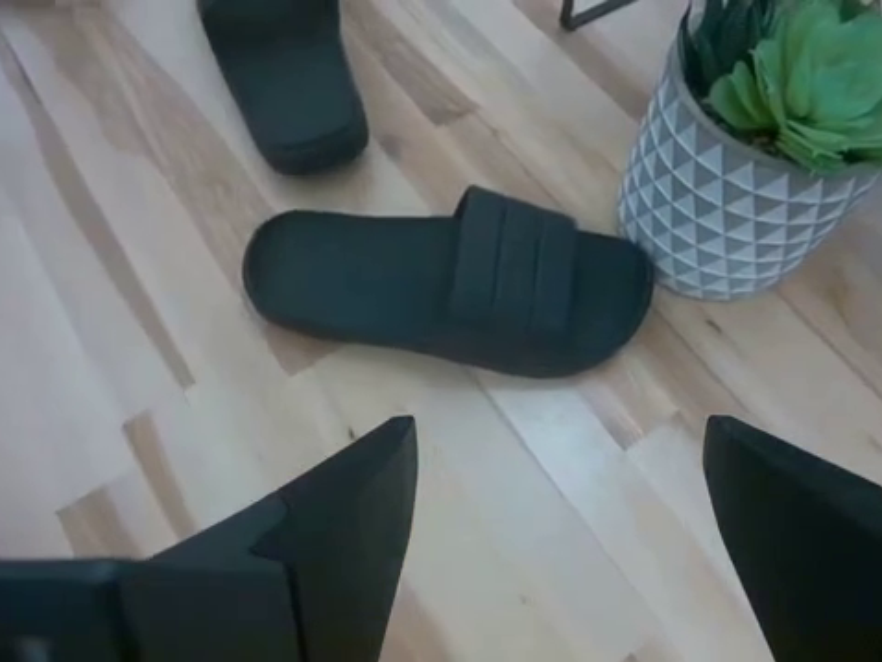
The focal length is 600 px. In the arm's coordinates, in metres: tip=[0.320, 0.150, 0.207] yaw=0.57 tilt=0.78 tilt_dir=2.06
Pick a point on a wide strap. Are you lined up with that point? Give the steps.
Wide strap: at (517, 238)
Going straight down, the gripper lands at: (490, 544)
Offset right in the image ≈ 0.010 m
Offset up in the image ≈ 0.156 m
Image right, in the arm's axes = (cos(yaw), sin(yaw)) = (cos(0.57), sin(0.57)) = (0.842, 0.540)
Image up, in the arm's axes = (-sin(yaw), cos(yaw)) = (-0.540, 0.842)
Move = offset right × image right + offset up × image up = 0.010 × (0.842, 0.540) + 0.156 × (-0.540, 0.842) = (-0.076, 0.137) m
New position = tip + move = (0.320, 0.150) + (-0.076, 0.137) = (0.244, 0.287) m
Distance to move = √((-0.076)² + 0.137²) = 0.157 m
Lined up (within 0.02 m)? 0.157 ≥ 0.02, so no
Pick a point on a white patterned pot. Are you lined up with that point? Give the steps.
White patterned pot: at (727, 212)
Going straight down, the gripper lands at: (490, 544)
Offset right in the image ≈ 0.119 m
Offset up in the image ≈ 0.159 m
Image right, in the arm's axes = (cos(yaw), sin(yaw)) = (cos(0.57), sin(0.57)) = (0.842, 0.540)
Image up, in the arm's axes = (-sin(yaw), cos(yaw)) = (-0.540, 0.842)
Move = offset right × image right + offset up × image up = 0.119 × (0.842, 0.540) + 0.159 × (-0.540, 0.842) = (0.014, 0.198) m
New position = tip + move = (0.320, 0.150) + (0.014, 0.198) = (0.334, 0.348) m
Distance to move = √(0.014² + 0.198²) = 0.198 m
Lined up (within 0.02 m)? 0.198 ≥ 0.02, so no
